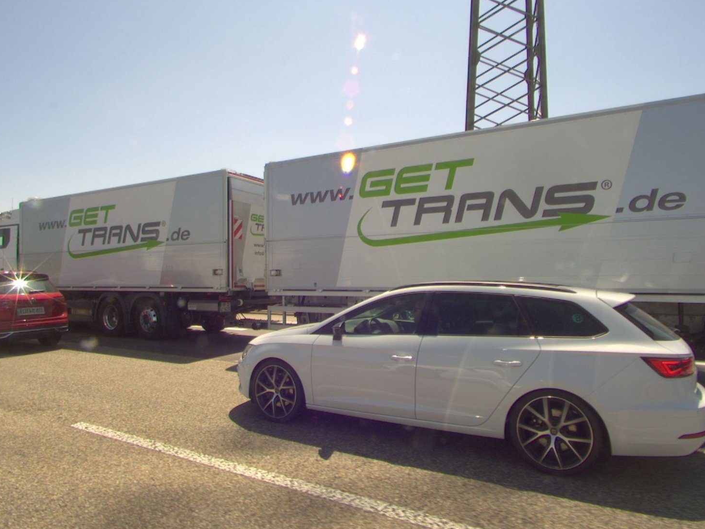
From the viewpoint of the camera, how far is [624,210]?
6.49 metres

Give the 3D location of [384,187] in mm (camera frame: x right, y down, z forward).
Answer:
(536, -1266, 8128)

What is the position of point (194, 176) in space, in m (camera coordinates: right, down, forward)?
(-3.48, -1.85, 10.25)

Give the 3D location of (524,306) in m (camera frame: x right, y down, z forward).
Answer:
(1.41, 0.33, 3.98)

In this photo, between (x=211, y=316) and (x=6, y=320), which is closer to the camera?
(x=6, y=320)

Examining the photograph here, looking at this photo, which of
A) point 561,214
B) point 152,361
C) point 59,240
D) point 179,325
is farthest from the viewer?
point 59,240

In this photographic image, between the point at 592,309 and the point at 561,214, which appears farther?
the point at 561,214

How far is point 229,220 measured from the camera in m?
9.72

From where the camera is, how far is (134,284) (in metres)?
11.2

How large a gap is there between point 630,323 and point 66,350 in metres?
9.83

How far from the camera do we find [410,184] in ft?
26.1

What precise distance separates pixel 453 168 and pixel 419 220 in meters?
0.95

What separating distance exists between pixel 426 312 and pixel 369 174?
415 cm

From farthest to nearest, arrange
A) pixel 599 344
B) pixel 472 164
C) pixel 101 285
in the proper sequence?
1. pixel 101 285
2. pixel 472 164
3. pixel 599 344

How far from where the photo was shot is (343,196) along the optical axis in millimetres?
8443

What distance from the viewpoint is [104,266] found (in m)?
11.7

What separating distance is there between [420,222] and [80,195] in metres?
9.47

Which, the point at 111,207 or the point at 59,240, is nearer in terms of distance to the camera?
the point at 111,207

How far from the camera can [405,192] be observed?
795 cm

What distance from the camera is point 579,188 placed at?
6.73 meters

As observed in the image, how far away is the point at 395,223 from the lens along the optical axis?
7998 millimetres

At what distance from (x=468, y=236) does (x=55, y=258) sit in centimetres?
1132

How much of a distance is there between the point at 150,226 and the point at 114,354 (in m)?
3.26
